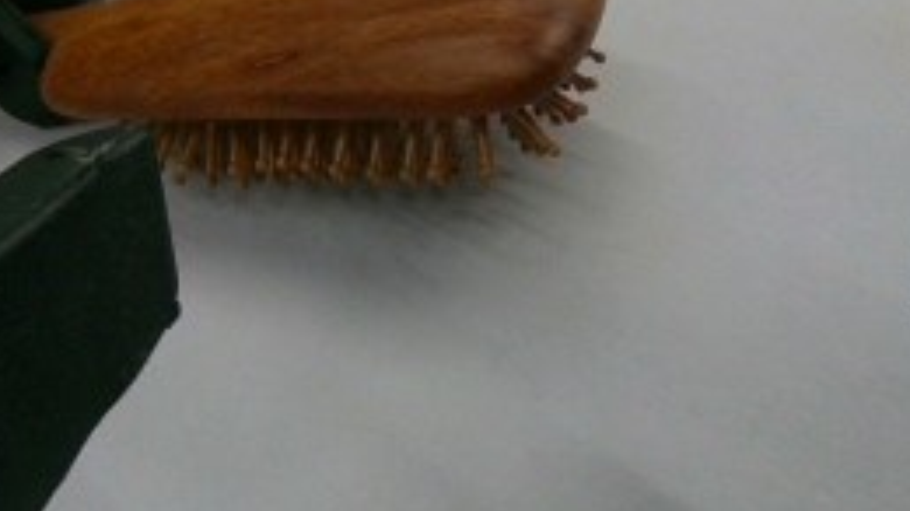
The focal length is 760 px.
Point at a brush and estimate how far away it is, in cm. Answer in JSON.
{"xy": [327, 68], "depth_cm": 15.9}
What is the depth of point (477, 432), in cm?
14.2
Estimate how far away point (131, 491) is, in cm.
13.3
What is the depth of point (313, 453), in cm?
13.9
